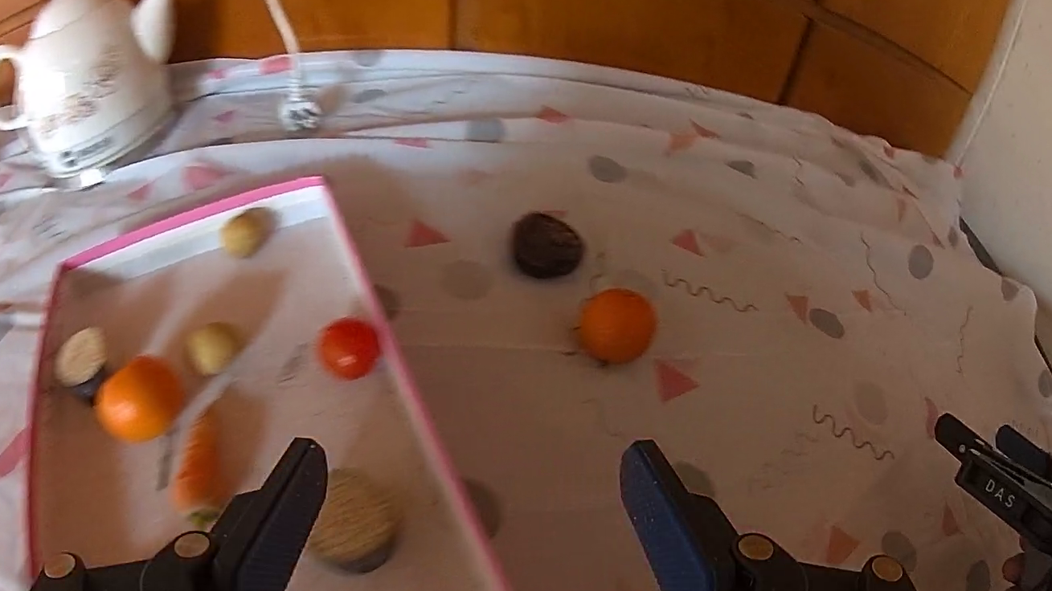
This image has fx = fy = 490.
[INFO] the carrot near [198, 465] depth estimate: 17.5 cm
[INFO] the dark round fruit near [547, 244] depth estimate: 27.6 cm
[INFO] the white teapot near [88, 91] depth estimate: 28.3 cm
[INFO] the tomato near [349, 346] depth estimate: 21.2 cm
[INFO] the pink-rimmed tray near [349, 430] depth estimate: 21.0 cm
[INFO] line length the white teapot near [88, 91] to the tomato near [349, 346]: 33.4 cm
